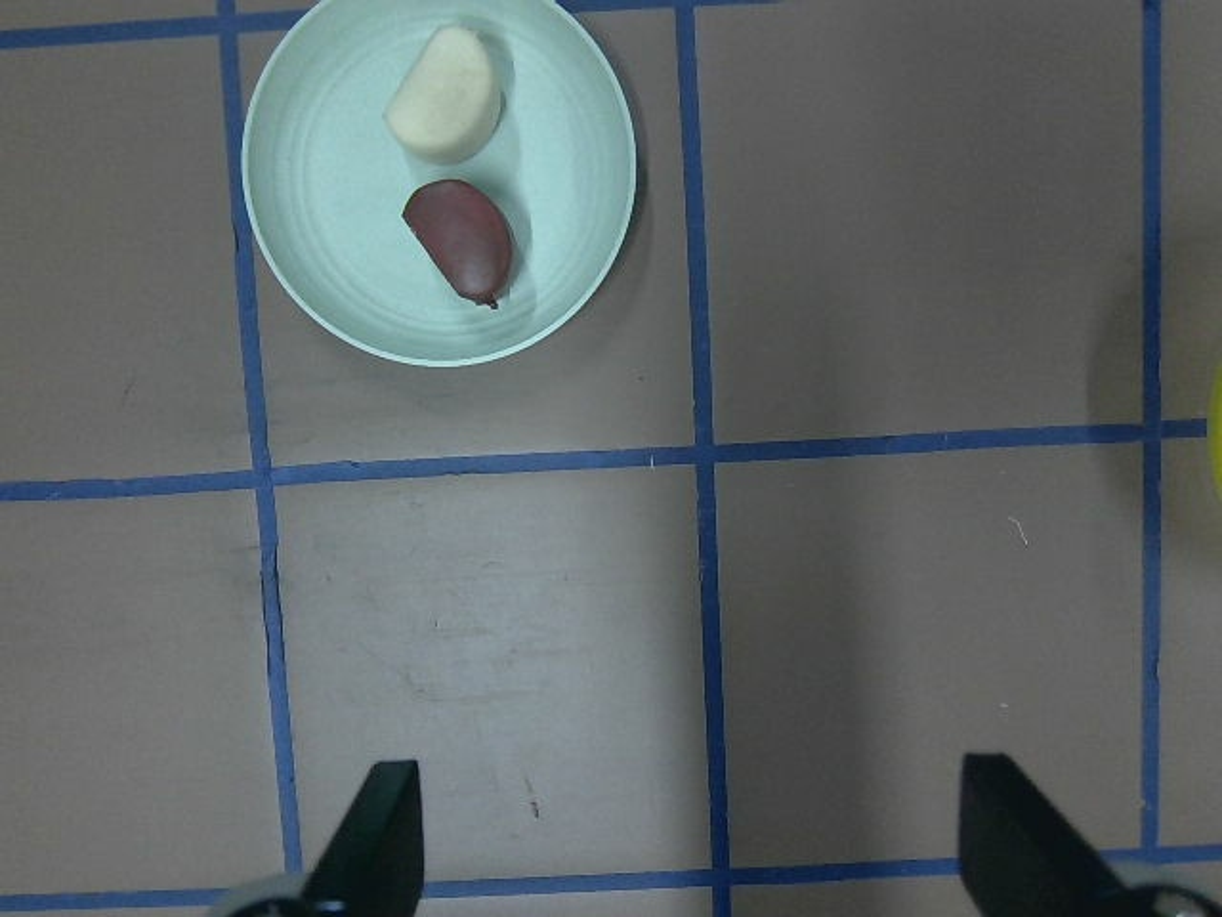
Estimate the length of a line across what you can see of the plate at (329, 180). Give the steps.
Actual span ≈ 19.9 cm
Edges: (245, 182), (634, 182)
Apparent span = 634 − 245 = 389 px
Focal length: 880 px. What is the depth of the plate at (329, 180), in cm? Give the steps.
Depth = focal length × actual span ÷ apparent span = 880 × 19.9 ÷ 389 = 45.0 cm
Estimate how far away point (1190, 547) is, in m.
0.481
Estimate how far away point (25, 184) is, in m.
0.473
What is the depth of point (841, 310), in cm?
47.4
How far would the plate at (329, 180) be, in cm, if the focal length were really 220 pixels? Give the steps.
Depth = focal length × actual span ÷ apparent span = 220 × 19.9 ÷ 389 = 11.3 cm
